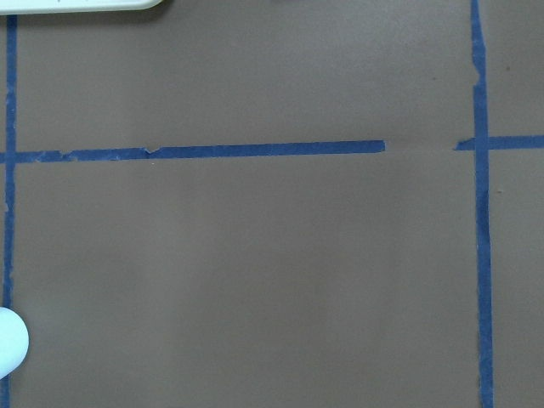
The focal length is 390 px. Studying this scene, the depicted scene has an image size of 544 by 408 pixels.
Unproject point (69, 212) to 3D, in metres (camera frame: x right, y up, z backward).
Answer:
(-0.176, -0.008, -0.339)

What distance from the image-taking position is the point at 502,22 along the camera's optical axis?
0.30 m

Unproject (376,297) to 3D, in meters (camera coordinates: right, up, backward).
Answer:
(0.080, -0.073, -0.306)

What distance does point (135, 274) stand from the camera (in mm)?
330

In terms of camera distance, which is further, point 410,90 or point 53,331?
point 53,331

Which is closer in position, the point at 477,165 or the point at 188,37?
the point at 477,165

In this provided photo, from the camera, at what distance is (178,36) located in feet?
1.09

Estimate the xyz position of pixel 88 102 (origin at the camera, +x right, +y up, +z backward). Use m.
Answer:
(-0.159, 0.087, -0.340)

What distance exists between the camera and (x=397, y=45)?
1.020 ft

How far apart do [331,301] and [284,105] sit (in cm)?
16.1

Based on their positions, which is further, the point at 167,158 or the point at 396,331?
the point at 167,158

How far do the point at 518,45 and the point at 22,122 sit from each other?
0.42 metres

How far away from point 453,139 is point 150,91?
0.820ft

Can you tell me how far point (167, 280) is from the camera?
0.33 meters

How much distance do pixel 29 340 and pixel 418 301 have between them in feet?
1.07

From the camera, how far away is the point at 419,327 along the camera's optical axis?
30.1 centimetres

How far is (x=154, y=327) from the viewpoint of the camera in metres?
0.33

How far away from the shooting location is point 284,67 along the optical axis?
0.32 metres

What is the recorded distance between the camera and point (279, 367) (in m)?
0.31

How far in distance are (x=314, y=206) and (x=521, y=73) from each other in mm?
188

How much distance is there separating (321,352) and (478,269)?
13.6 centimetres
